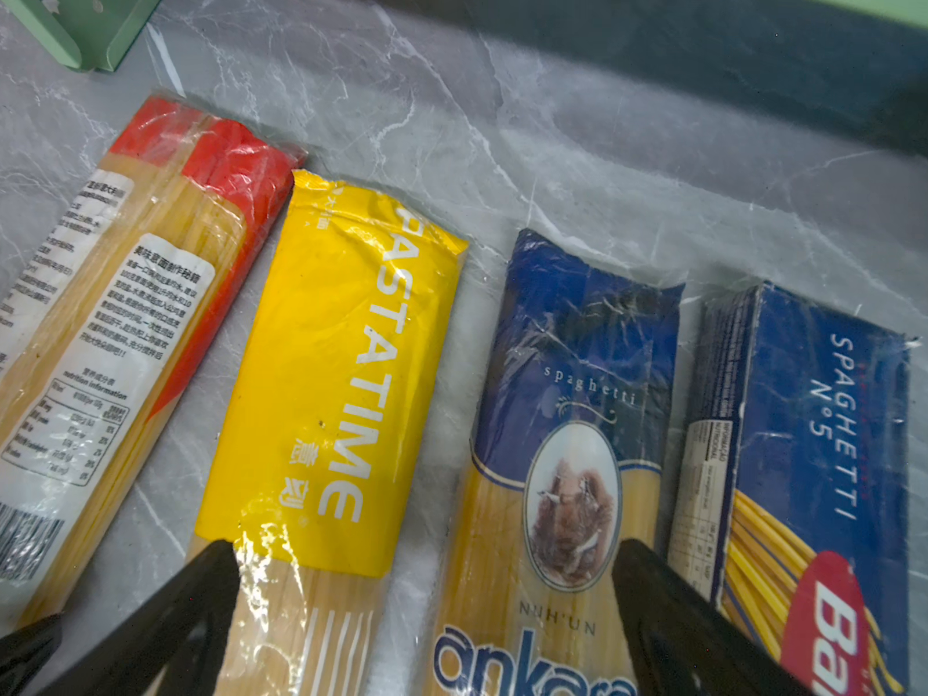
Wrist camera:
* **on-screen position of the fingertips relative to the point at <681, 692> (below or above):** Above.
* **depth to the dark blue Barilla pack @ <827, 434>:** 146 millimetres.
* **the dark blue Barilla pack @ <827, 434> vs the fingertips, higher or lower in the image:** Higher.
